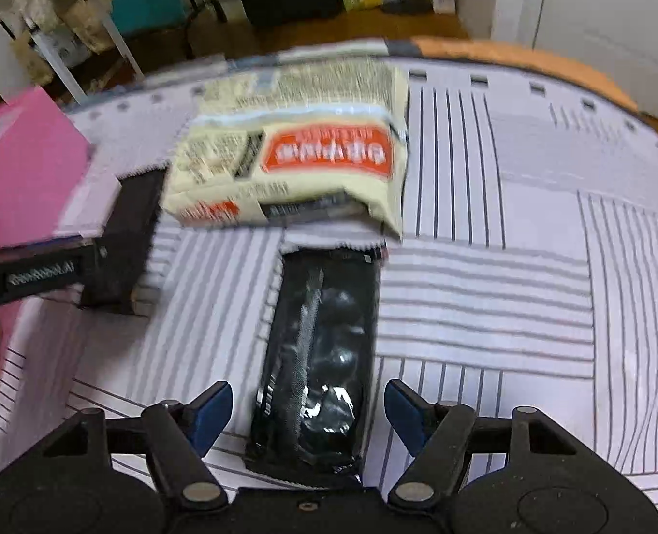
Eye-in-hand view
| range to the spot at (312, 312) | 154 mm |
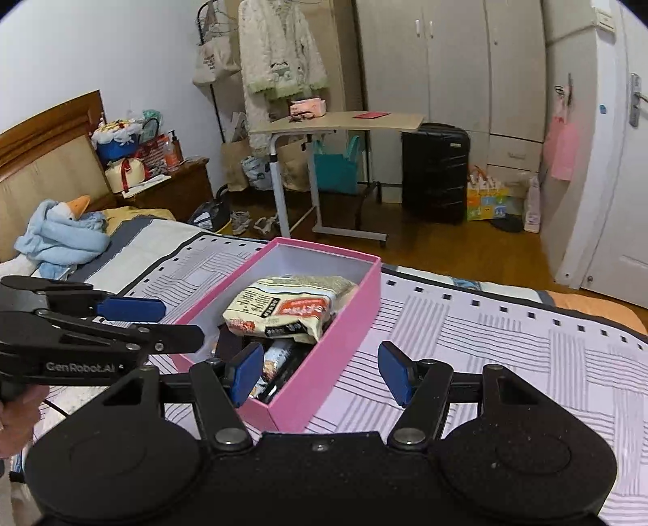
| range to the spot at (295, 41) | 1224 mm |
